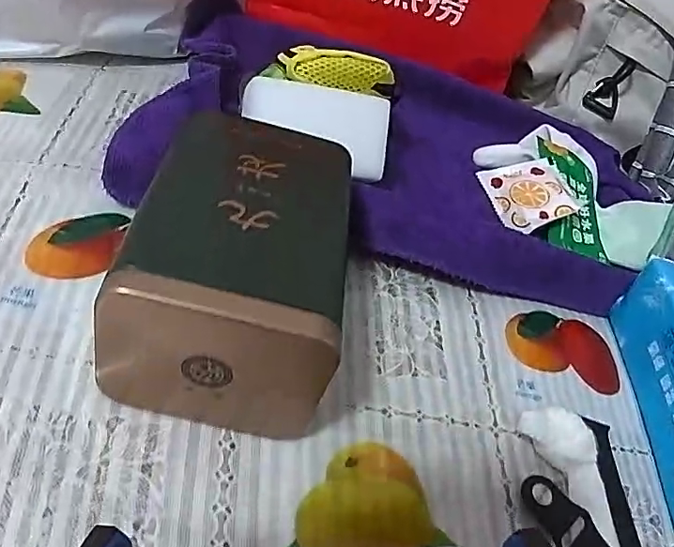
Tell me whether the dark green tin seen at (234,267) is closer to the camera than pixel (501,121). yes
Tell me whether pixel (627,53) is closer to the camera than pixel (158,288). no
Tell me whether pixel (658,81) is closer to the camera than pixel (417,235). no
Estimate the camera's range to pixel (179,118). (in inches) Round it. It's roughly 11 inches from the lens.
